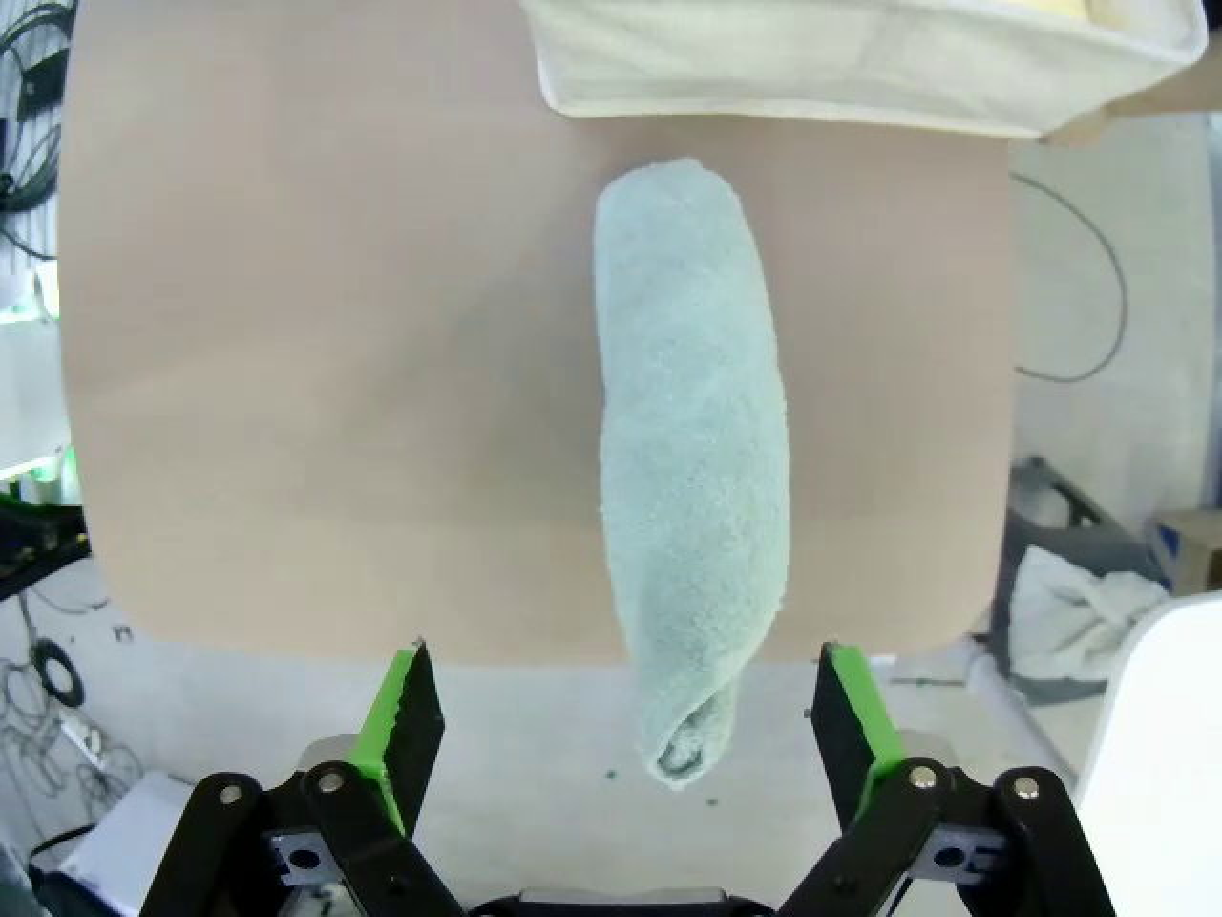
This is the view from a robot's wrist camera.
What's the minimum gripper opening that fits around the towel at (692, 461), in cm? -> 6.7 centimetres
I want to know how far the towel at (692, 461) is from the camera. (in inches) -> 8.5 inches
